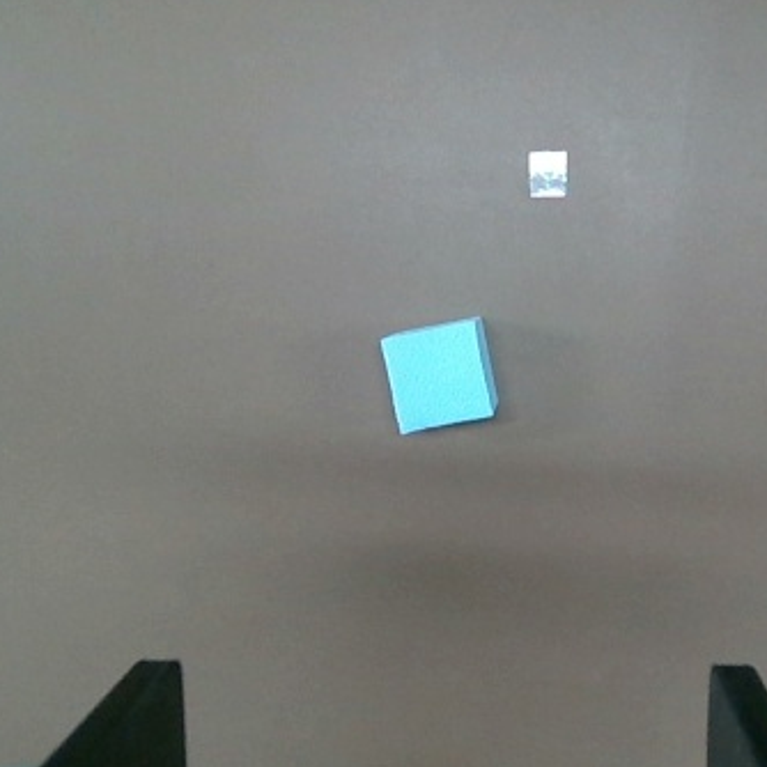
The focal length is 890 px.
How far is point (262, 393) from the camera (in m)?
0.61
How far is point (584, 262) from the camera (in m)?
0.59
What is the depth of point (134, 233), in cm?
59.8
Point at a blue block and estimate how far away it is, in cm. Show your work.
Location: (439, 370)
Opposite edges: (391, 385), (490, 365)
Size in pixels = sqrt((490 - 391)^2 + (385 - 365)^2) = 101 px
Physical size ≈ 6.2 cm
Depth = focal length * physical size / size in pixels = 890 * 6.2 / 101 = 54.6 cm
